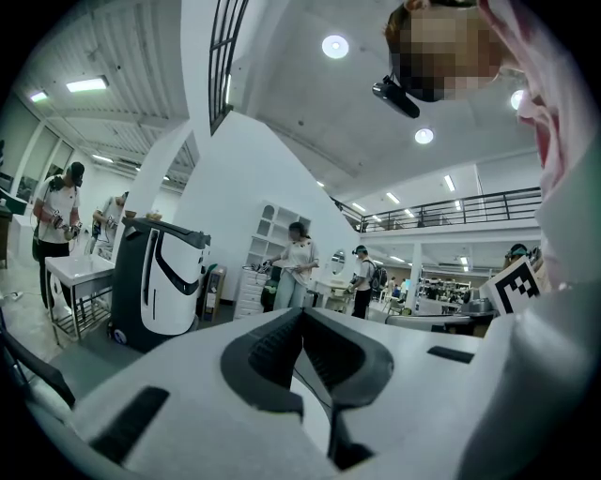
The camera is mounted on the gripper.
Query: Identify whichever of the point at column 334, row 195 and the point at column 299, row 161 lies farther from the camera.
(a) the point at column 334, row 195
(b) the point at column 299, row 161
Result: (a)
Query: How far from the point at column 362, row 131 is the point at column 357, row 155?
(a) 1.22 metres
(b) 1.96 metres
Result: (a)
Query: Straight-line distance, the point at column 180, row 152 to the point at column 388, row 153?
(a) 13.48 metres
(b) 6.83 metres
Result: (b)
